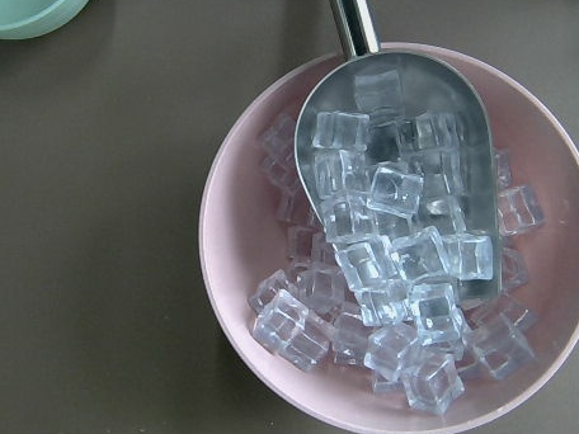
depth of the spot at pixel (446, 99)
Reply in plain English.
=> In this image, the depth of the spot at pixel (446, 99) is roughly 30.0 cm.
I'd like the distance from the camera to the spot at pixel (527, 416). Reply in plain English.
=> The spot at pixel (527, 416) sits 37.6 cm from the camera.
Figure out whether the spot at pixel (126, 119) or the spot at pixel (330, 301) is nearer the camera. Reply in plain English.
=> Out of the spot at pixel (330, 301) and the spot at pixel (126, 119), closest to the camera is the spot at pixel (330, 301).
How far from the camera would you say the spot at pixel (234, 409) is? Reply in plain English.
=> Measured from the camera, the spot at pixel (234, 409) is 38.7 cm away.
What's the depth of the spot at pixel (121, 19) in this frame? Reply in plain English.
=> The spot at pixel (121, 19) has a depth from the camera of 42.5 cm.
